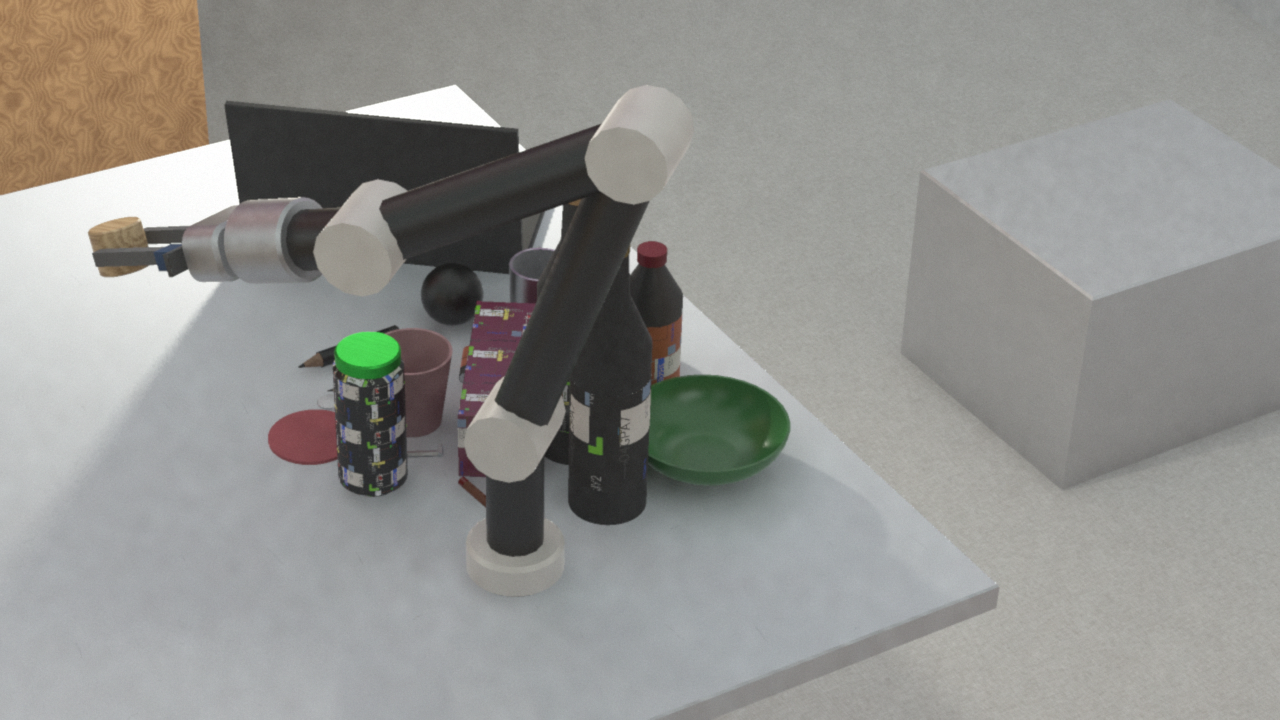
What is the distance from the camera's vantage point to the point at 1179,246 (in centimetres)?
374.6

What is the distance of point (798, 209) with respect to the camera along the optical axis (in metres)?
4.527

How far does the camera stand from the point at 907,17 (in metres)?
5.215

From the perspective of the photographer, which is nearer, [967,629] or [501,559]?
[501,559]

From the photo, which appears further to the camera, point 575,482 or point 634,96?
point 575,482

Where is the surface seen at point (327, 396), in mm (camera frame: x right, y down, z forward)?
(-319, 37, 2439)

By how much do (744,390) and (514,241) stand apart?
351 mm

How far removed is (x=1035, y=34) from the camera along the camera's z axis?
516.5 centimetres

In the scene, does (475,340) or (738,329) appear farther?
(738,329)

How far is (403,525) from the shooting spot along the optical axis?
227.2 cm

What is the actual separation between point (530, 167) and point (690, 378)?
1.743 ft

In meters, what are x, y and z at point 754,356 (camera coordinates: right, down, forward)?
(0.197, -0.006, 4.115)

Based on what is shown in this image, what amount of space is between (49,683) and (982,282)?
2112 millimetres

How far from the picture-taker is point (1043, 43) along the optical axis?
5.130m

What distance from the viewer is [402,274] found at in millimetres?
2638

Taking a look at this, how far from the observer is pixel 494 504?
2.158 meters

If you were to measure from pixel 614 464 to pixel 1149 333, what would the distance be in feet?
5.594
